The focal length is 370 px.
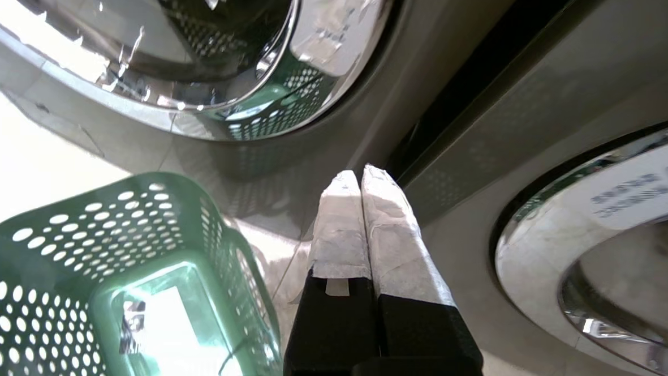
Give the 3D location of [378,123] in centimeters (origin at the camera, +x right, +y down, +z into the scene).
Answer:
(4.5, -6.7, 37.7)

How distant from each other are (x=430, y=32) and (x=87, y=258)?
59.0cm

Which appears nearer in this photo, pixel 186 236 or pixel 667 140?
pixel 667 140

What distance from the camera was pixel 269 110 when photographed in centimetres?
38.5

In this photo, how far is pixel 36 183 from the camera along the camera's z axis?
2.364ft

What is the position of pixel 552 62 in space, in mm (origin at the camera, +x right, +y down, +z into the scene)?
(140, -81, 234)

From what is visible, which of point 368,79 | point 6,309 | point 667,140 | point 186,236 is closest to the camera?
point 667,140

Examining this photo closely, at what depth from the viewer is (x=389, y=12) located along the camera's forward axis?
0.867 ft

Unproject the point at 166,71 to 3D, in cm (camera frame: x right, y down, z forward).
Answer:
(-19.1, -13.2, 41.1)

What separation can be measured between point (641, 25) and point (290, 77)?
0.253 meters

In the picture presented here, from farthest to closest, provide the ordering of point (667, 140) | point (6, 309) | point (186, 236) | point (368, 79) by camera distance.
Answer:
point (186, 236) > point (6, 309) > point (368, 79) > point (667, 140)

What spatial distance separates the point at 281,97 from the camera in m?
0.365

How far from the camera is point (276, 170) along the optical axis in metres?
0.521

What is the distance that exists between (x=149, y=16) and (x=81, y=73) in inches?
5.67

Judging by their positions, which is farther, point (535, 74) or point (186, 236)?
point (186, 236)

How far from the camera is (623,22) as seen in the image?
0.201 metres

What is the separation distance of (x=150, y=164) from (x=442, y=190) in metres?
0.540

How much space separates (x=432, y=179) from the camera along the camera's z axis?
1.242 feet

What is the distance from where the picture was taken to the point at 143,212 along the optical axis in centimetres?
54.0

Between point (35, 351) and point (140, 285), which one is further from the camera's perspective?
point (140, 285)

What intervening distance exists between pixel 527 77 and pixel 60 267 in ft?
2.103

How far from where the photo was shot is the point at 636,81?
0.218m

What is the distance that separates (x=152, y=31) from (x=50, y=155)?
1.869ft
